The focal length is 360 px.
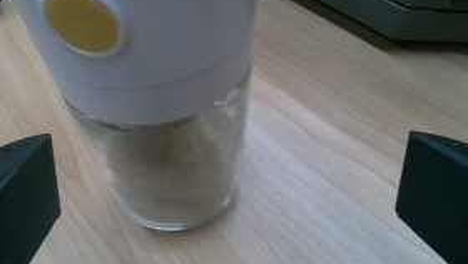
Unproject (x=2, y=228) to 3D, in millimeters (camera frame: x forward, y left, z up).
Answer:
(62, 42, -18)

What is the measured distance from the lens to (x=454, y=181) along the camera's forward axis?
0.08 meters

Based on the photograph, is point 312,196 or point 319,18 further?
point 319,18

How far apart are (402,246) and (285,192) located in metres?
0.05

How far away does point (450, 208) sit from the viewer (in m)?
0.08

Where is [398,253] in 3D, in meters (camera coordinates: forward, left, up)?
(0.152, -0.064, -0.048)

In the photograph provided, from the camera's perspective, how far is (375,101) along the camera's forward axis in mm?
202

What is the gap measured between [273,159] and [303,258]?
0.05m

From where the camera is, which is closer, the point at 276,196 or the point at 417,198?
the point at 417,198

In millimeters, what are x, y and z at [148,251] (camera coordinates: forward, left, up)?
(143, 35, -48)

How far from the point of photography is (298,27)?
0.24 m

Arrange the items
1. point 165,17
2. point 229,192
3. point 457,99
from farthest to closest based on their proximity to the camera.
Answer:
point 457,99
point 229,192
point 165,17

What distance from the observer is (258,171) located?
0.17m

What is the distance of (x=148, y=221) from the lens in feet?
0.47

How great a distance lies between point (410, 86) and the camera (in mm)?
211

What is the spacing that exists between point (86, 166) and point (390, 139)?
147mm

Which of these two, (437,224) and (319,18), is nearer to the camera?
(437,224)

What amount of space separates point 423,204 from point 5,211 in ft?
0.29

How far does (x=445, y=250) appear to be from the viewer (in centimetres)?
8.5

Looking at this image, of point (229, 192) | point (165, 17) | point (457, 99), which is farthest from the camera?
point (457, 99)

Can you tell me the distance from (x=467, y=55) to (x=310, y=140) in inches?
4.99

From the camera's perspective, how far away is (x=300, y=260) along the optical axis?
14.7 centimetres

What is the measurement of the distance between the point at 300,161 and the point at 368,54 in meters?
0.09
